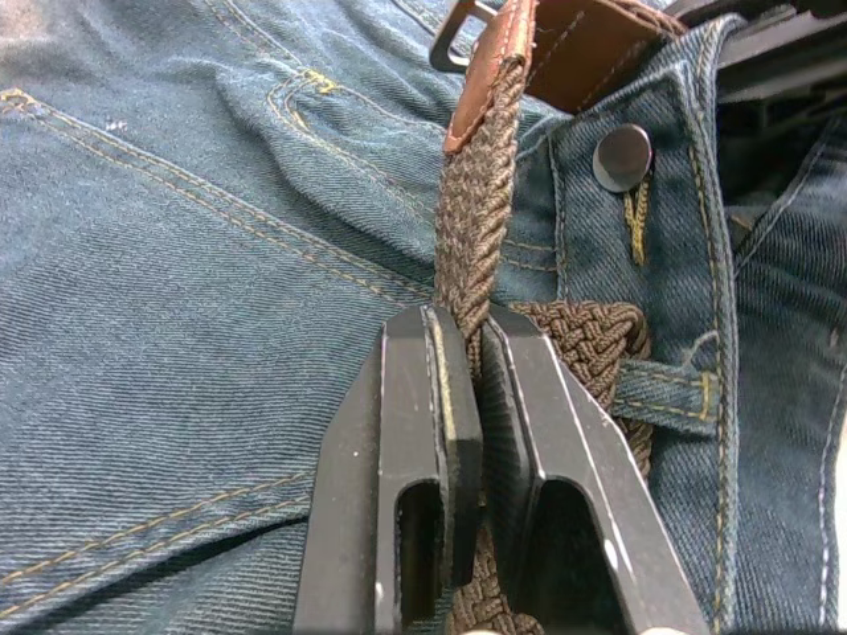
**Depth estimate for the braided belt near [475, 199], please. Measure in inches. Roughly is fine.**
4 inches.

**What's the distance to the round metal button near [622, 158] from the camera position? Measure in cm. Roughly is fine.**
13 centimetres.

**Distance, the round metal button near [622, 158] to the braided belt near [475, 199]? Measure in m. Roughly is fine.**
0.06 metres.

